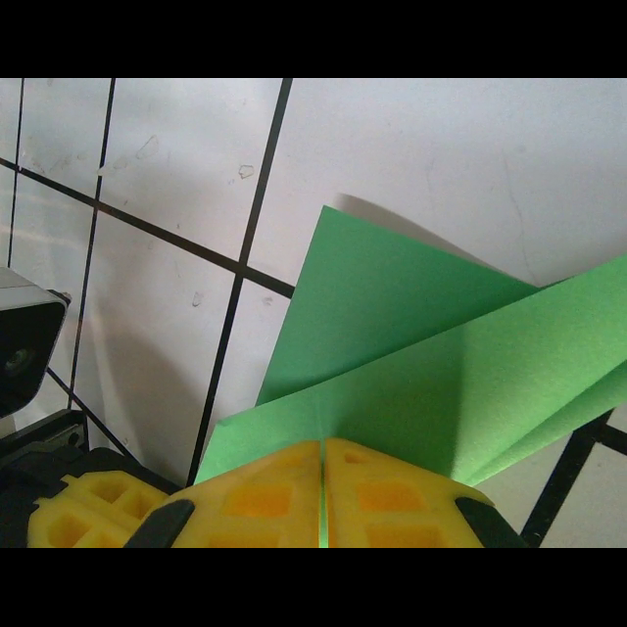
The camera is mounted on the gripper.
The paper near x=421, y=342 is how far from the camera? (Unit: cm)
8

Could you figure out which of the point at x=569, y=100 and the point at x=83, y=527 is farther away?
point at x=83, y=527

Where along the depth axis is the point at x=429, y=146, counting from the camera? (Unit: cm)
9

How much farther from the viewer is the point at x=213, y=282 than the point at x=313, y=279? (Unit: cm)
3

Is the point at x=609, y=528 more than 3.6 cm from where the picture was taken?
yep

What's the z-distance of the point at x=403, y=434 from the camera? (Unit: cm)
9

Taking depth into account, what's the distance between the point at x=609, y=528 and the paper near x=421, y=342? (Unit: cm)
5

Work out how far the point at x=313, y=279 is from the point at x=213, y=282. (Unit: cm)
5

